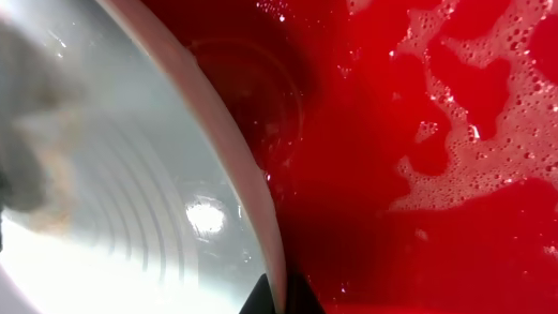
which farther the spot at (x=387, y=89) or the spot at (x=210, y=215)	the spot at (x=210, y=215)
range to the spot at (x=356, y=157)	7.3 cm
the tray at pixel (x=458, y=163) depth from viewpoint	6.5 cm
camera distance the spot at (x=27, y=83) minus the spot at (x=536, y=202)	3.3 cm
camera-to-spot at (x=317, y=58) distance	6.8 cm
Distance (the spot at (x=387, y=89), the tray at pixel (x=458, y=163))	1.9 cm
the spot at (x=97, y=300) depth estimate	13.1 cm
line length the spot at (x=210, y=215) to the spot at (x=356, y=157)	4.2 cm
